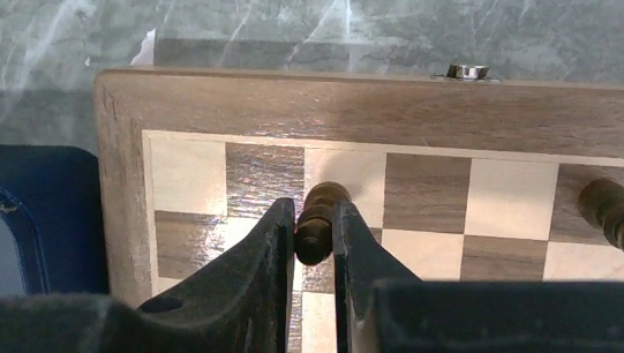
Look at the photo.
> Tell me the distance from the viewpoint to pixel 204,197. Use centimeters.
20.2cm
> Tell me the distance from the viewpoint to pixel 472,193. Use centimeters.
18.2cm
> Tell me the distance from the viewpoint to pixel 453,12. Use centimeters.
18.7cm
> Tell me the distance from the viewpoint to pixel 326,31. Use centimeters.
19.8cm
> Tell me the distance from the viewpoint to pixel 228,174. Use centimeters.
19.7cm
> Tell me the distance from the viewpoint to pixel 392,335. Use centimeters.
3.3cm
